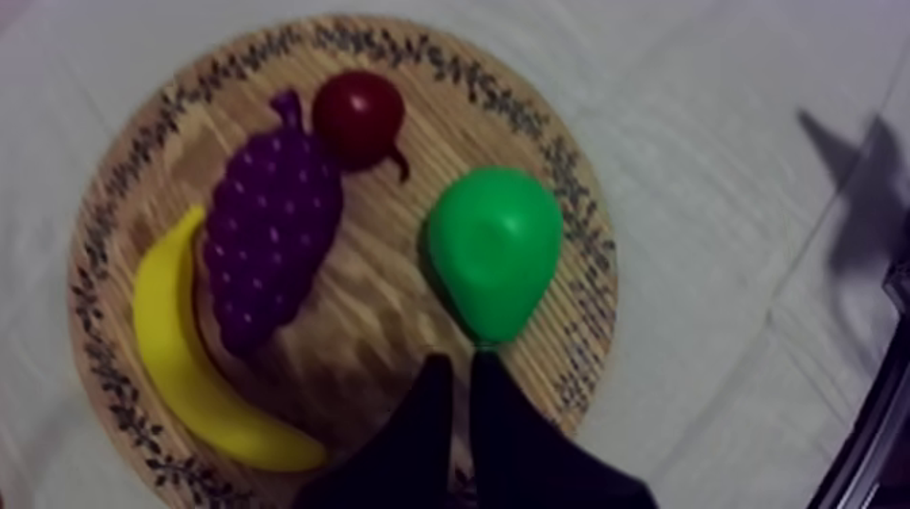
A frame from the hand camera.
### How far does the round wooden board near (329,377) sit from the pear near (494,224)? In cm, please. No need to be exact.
Around 13 centimeters.

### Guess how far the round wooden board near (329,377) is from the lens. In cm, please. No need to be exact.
Around 28 centimeters.

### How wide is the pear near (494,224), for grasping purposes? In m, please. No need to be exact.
Around 0.06 meters.

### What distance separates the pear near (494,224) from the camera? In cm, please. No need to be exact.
Around 24 centimeters.

